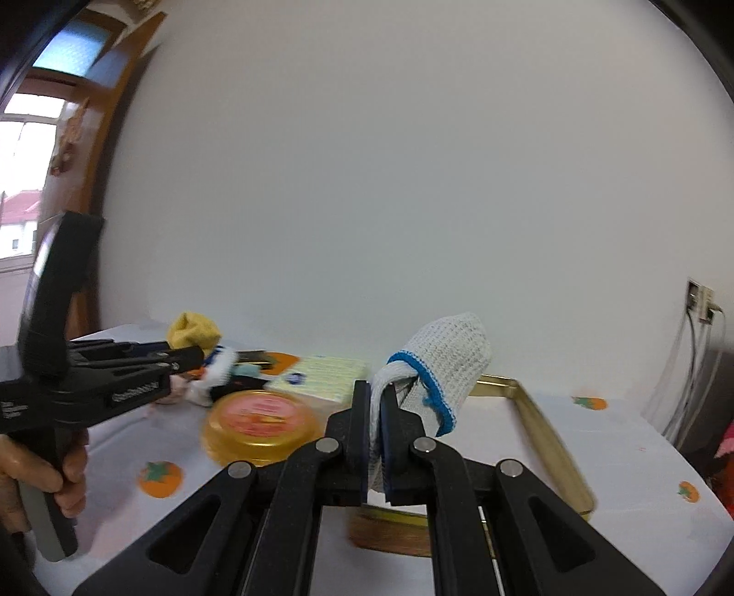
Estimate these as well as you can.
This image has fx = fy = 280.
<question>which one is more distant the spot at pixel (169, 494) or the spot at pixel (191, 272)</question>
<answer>spot at pixel (191, 272)</answer>
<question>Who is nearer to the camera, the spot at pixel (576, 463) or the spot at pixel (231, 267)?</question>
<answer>spot at pixel (576, 463)</answer>
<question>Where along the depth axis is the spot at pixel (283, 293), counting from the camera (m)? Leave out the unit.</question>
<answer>0.486</answer>
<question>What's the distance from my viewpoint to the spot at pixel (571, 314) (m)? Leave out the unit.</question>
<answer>0.388</answer>
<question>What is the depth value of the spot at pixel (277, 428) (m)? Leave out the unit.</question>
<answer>0.222</answer>
